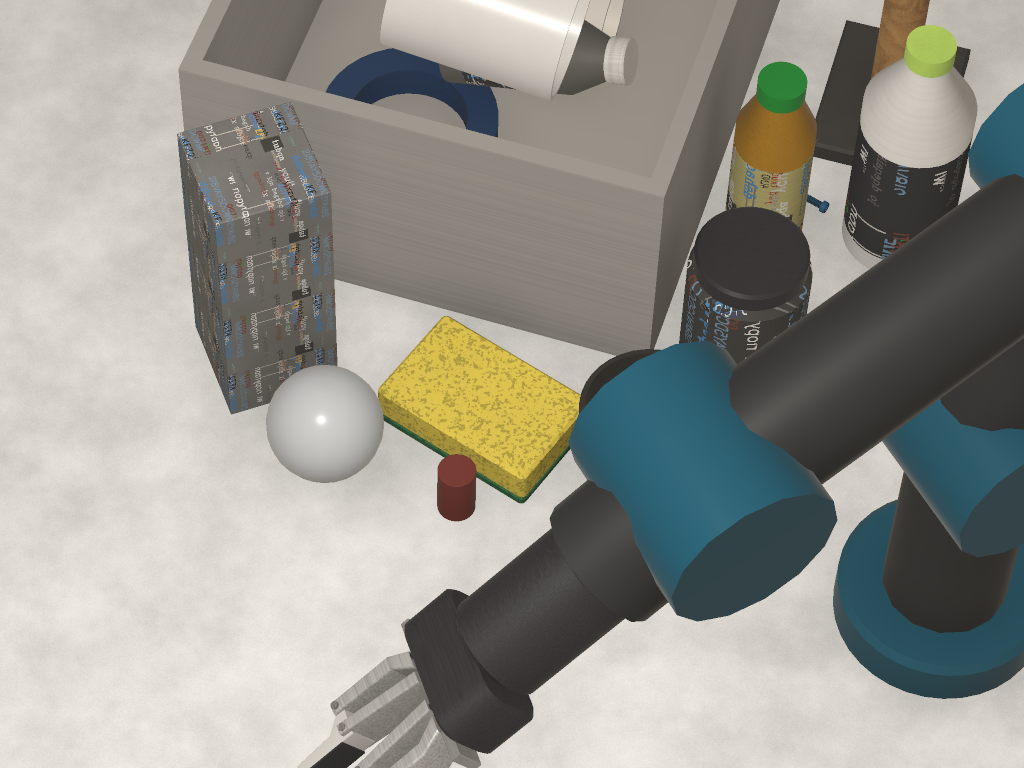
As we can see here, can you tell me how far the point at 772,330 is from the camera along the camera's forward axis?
6.688 feet

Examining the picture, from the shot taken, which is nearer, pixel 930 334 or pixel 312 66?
pixel 930 334

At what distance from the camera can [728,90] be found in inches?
84.00

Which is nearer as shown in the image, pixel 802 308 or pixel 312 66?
pixel 802 308

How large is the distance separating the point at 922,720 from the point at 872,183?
1.116ft

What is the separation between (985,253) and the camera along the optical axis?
1.673 metres

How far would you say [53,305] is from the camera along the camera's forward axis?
2125mm

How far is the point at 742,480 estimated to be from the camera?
163.8cm

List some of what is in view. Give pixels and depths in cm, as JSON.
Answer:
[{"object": "cylinder", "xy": [456, 487], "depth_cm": 201.0}, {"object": "bottle", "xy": [774, 145], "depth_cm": 207.1}]

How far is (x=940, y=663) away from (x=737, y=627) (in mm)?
125

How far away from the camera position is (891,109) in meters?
2.043

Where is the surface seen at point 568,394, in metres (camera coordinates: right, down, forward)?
(0.034, 0.006, 2.059)

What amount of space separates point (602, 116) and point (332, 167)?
0.794 feet

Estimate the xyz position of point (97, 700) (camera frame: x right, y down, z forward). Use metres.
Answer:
(-0.240, 0.183, 1.967)

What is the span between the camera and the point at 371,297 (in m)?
2.134

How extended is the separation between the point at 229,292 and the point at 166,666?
0.221 meters

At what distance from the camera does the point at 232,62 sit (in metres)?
2.087

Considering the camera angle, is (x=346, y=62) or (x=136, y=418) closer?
(x=136, y=418)
